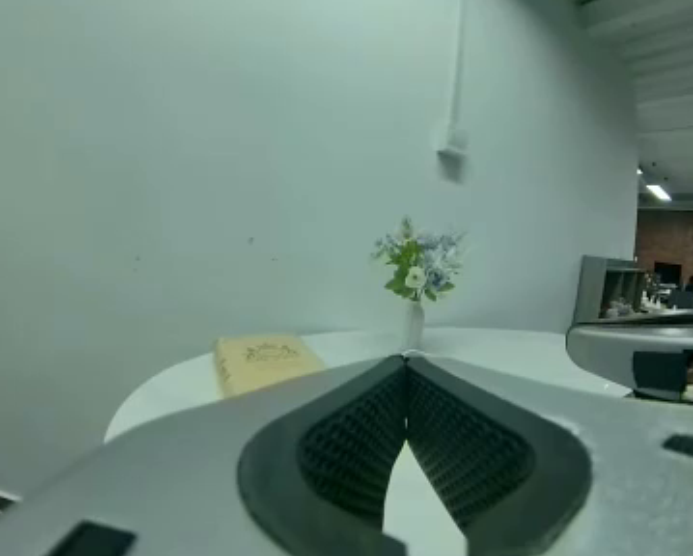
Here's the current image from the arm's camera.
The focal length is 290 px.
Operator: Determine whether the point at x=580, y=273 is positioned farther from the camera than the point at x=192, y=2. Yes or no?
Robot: yes
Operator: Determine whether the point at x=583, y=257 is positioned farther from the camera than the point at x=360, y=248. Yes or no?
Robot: yes
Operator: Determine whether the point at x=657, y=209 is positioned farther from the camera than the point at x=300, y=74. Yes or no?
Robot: yes
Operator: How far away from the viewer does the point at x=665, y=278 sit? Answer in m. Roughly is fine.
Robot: 3.4
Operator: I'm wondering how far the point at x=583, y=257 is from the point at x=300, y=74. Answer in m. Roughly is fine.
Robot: 1.5
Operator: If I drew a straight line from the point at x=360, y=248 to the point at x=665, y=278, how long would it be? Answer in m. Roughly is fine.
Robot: 6.1
